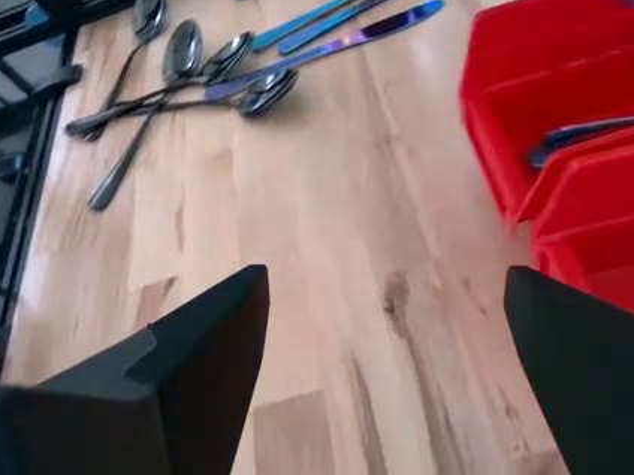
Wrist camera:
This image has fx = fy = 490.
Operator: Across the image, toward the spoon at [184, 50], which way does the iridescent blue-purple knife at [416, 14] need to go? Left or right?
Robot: Left.
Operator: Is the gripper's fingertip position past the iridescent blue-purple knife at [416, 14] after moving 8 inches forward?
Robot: No.
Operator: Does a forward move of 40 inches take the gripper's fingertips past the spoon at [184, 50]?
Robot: Yes.
